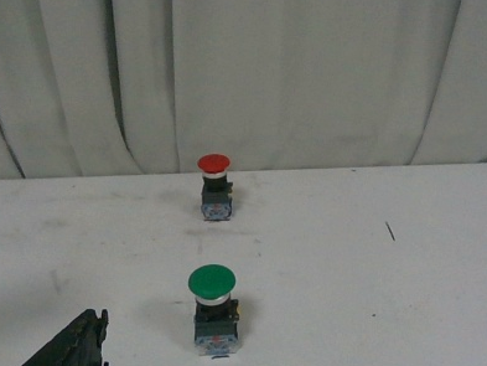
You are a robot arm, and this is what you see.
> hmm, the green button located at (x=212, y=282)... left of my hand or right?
Left.
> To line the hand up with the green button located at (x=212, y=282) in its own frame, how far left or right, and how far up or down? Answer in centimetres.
3.5 cm to the left, 18.4 cm down.
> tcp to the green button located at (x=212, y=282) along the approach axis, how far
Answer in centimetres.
23.3 cm.
